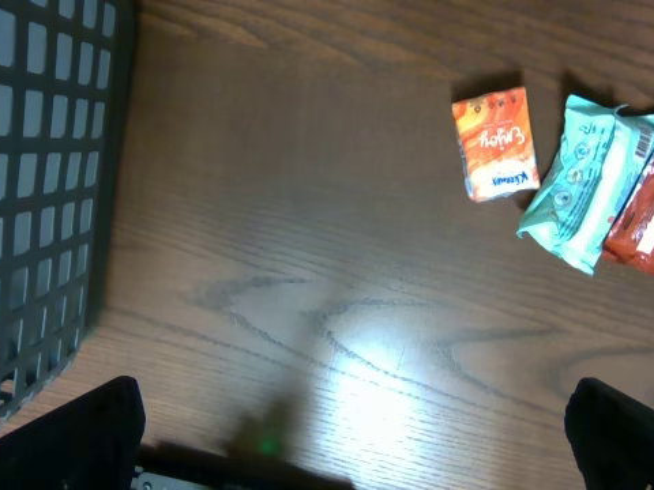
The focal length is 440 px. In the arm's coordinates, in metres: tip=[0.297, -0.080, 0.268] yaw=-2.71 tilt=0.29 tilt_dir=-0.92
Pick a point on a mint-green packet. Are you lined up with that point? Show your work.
Mint-green packet: at (609, 140)
Where the gripper would land: (373, 228)
Gap right in the picture ≈ 0.162 m
Gap up in the picture ≈ 0.071 m
Picture right, in the arm's axes = (cos(yaw), sin(yaw)) = (cos(-2.71), sin(-2.71)) = (-0.908, -0.418)
Picture up, in the arm's axes = (-sin(yaw), cos(yaw)) = (0.418, -0.908)
Move = gap right × picture right + gap up × picture up = 0.162 × (-0.908, -0.418) + 0.071 × (0.418, -0.908) = (-0.117, -0.132) m
Target = tip + move = (0.297, -0.080) + (-0.117, -0.132) = (0.180, -0.212) m
Length of the move = √((-0.117)² + (-0.132)²) = 0.176 m
Lined up (within 0.02 m)? 0.176 ≥ 0.02, so no
